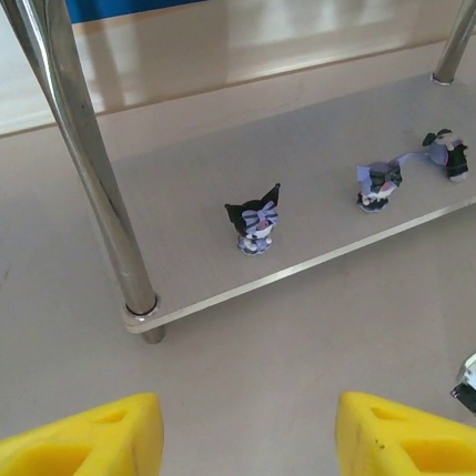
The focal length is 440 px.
Is the robot's tool lined up with the silver shelf leg at <38, 14>, allowing 4.6 cm of error?
A: No
B: Yes
Answer: A: No
The silver shelf leg at <38, 14> — how far ahead of the fingertips along the approach axis?
A: 11.8 cm
B: 7.7 cm
C: 5.0 cm
D: 18.1 cm
Answer: A: 11.8 cm
